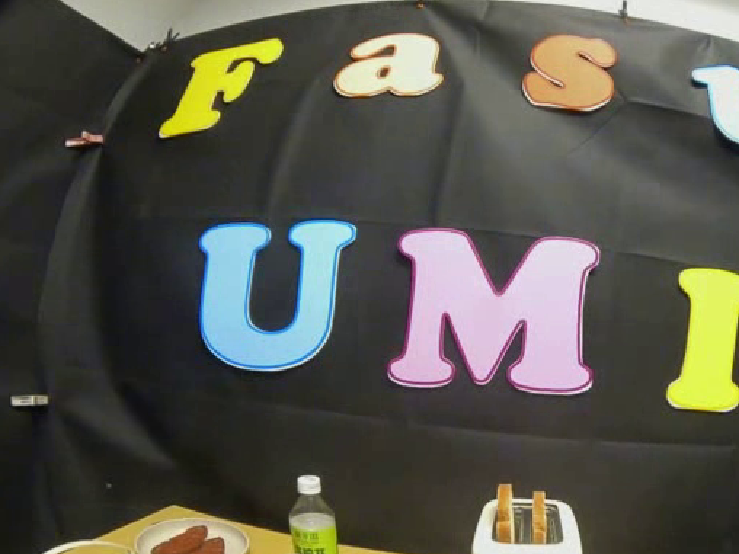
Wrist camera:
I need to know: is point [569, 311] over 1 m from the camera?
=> no
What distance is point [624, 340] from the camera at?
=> 0.722 m
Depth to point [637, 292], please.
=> 0.737 m
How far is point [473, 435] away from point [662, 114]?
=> 0.826 m
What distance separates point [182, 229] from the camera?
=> 0.975 m
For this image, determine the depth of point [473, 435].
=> 0.744 m
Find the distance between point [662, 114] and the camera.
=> 0.805 m
